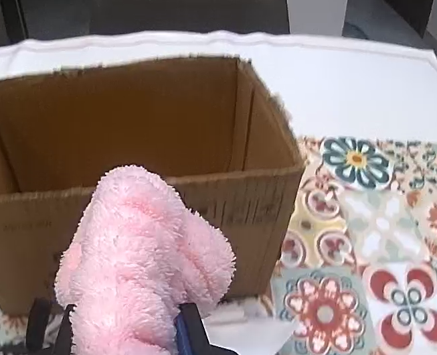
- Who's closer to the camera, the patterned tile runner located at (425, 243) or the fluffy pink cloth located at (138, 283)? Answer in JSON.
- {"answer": "fluffy pink cloth"}
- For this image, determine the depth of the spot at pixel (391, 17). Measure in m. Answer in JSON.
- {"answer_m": 2.962}
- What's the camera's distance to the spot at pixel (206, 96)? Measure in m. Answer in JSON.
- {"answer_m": 0.370}
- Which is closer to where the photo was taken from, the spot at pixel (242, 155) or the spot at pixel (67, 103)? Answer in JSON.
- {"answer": "spot at pixel (67, 103)"}
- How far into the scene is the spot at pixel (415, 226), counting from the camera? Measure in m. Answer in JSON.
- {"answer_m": 0.430}
